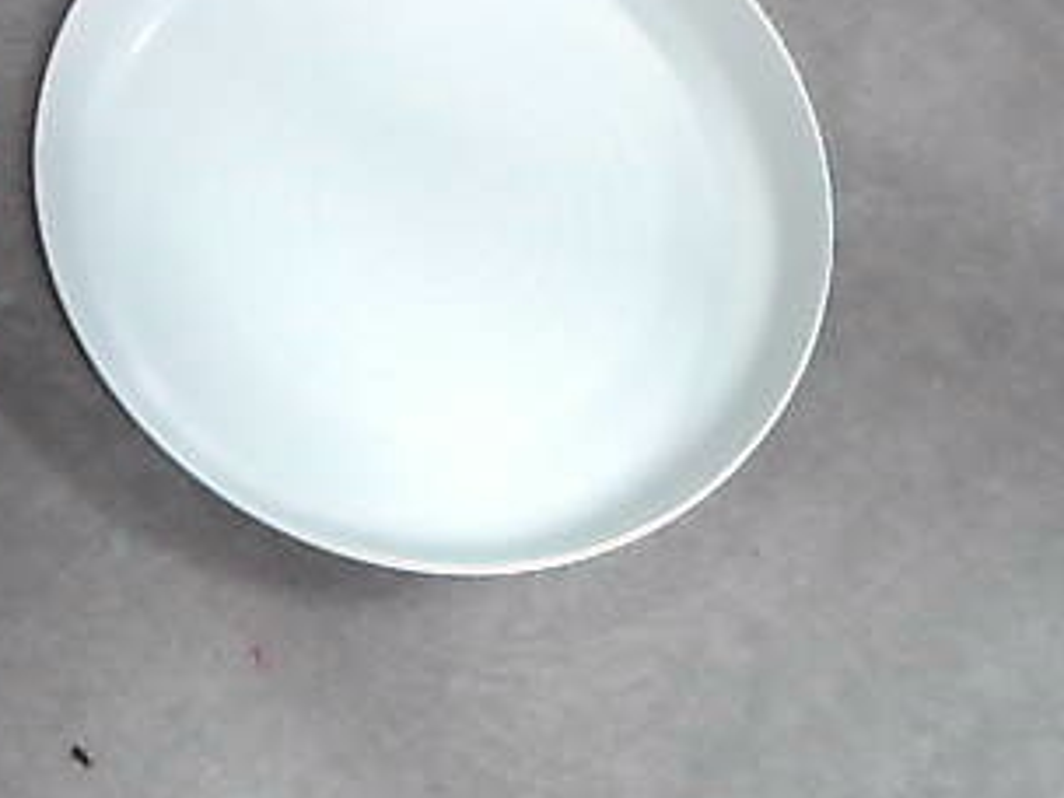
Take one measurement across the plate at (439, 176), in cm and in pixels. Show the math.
Real span: about 18.6 cm
Opposite edges: (36, 197), (827, 197)
Span in the image = 827 - 36 = 791 px
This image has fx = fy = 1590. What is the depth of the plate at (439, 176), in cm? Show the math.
Distance = focal length * real span / span in the image = 1590 * 18.6 / 791 = 37.4 cm
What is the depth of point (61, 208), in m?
0.353
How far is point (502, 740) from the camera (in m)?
0.357
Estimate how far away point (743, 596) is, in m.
0.375
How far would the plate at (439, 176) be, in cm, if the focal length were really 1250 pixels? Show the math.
Distance = focal length * real span / span in the image = 1250 * 18.6 / 791 = 29.4 cm
